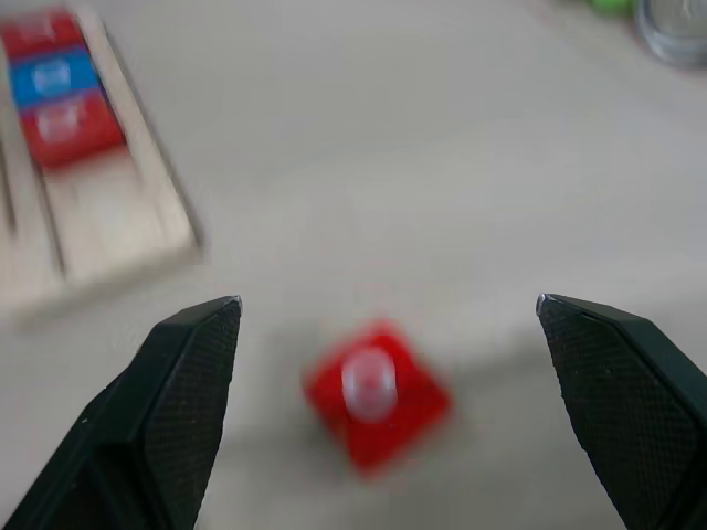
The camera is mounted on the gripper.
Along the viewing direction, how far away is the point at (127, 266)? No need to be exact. 6 in
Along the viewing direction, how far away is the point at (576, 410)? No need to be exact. 3 in
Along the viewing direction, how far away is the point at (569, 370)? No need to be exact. 3 in
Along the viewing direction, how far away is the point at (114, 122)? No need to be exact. 7 in
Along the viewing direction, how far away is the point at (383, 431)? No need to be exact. 4 in
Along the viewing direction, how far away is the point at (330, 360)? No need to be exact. 5 in
